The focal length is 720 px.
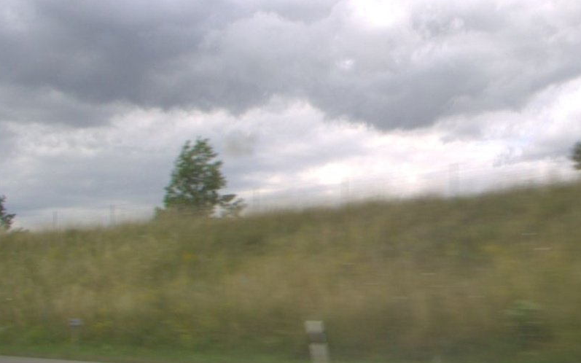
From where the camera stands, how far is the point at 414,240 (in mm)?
23174

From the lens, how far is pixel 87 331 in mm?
25742

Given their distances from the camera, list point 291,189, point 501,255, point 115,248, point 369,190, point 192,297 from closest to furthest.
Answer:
1. point 501,255
2. point 192,297
3. point 369,190
4. point 291,189
5. point 115,248

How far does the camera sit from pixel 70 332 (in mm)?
26223

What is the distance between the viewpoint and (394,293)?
2018cm

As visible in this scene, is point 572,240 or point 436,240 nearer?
point 572,240

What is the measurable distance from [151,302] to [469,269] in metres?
11.5

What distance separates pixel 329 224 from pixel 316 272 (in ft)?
21.7

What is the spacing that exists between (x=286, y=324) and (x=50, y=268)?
18.2 metres

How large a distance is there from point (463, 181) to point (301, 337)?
1055 cm

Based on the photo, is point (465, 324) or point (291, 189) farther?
point (291, 189)

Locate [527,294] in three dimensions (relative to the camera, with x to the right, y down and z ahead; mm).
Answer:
(5809, 2598, 16850)

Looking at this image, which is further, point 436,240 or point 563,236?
point 436,240

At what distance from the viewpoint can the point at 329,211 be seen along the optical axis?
3011cm

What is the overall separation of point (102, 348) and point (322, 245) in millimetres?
9068

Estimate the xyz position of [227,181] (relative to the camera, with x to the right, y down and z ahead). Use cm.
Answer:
(-396, 4, 4852)

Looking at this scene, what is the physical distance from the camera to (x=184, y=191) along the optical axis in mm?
46436

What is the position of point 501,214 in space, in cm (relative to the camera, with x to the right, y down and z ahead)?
(696, 97, 2299)

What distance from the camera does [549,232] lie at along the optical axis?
20222 millimetres

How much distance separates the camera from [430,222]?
25300 mm

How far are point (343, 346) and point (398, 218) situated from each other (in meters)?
9.40

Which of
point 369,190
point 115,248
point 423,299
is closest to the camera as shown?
point 423,299

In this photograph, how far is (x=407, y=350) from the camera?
16786mm
